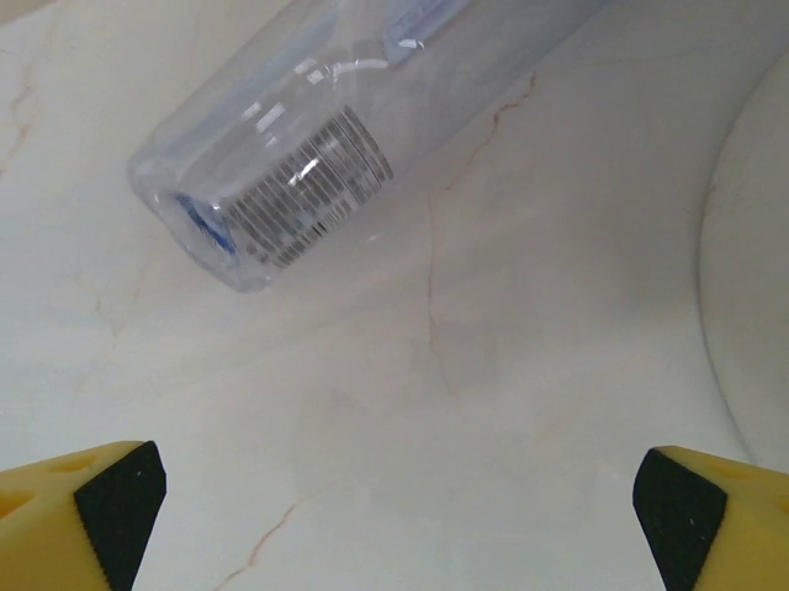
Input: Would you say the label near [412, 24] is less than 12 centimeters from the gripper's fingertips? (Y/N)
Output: N
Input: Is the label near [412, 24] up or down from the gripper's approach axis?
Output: up
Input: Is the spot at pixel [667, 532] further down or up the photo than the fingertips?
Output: down
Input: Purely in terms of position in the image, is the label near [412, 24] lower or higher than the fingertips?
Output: higher
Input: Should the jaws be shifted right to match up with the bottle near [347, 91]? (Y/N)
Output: N
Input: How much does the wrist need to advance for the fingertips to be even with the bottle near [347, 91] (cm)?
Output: 11.4 centimeters
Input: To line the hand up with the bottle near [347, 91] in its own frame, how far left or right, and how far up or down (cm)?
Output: 1.8 centimeters left, 6.0 centimeters up
